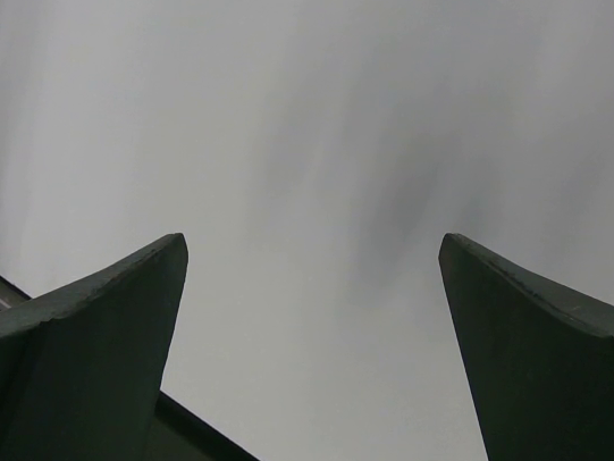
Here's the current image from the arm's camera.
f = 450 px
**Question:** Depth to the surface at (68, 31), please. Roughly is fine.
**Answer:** around 40 cm

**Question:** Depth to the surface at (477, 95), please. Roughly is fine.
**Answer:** around 28 cm

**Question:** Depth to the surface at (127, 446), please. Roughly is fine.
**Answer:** around 11 cm

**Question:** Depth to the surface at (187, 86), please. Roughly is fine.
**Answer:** around 36 cm

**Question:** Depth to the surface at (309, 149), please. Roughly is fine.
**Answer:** around 32 cm

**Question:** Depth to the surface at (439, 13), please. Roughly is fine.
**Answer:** around 28 cm

